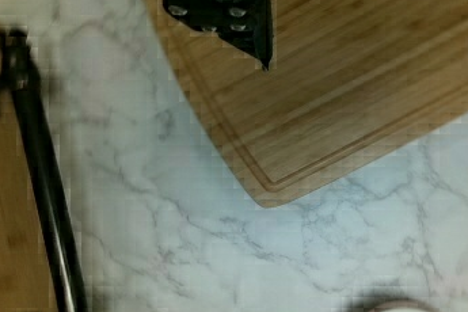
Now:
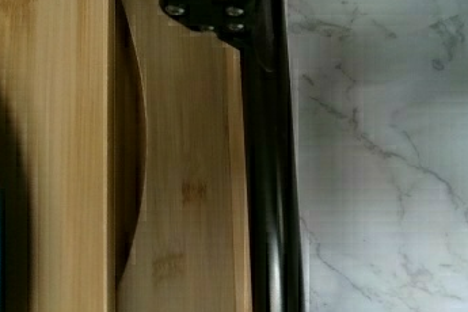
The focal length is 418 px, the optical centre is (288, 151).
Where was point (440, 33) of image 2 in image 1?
[160, 119]
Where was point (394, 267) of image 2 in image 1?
[154, 255]
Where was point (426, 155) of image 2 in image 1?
[163, 189]
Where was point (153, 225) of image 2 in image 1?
out of view
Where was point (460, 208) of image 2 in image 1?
[184, 215]
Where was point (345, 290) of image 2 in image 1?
[129, 274]
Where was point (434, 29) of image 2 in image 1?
[157, 117]
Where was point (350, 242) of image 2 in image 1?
[128, 246]
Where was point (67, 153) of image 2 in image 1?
out of view
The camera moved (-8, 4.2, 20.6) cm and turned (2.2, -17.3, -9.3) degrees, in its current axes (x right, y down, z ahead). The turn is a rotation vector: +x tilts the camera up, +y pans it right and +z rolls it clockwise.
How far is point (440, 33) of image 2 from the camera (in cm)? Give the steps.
Match in image 1: (160, 119)
Lens distortion: small
Corrected for the turn = (160, 119) rotated by (-2.2, 17.3, 9.3) degrees = (295, 127)
Shift in x = 295 - 440 = -145 px
Pixels from centre = 295 - 288 = 7 px
Depth = (focal length * move right - pixels from centre * move ahead) / shift = (418 * (-8) - 7 * 20.6) / (-145) = (-3344 - 144.2) / (-145) = -3488.2 / (-145) = 24.1 cm
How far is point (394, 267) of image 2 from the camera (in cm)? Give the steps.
Match in image 1: (154, 255)
Lens distortion: small
Corrected for the turn = (154, 255) rotated by (-2.2, 17.3, 9.3) degrees = (268, 254)
Shift in x = 268 - 394 = -126 px
Pixels from centre = 268 - 288 = -20 px
Depth = (focal length * move right - pixels from centre * move ahead) / shift = (418 * (-8) - (-20) * 20.6) / (-126) = (-3344 - (-412)) / (-126) = -2932 / (-126) = 23.3 cm
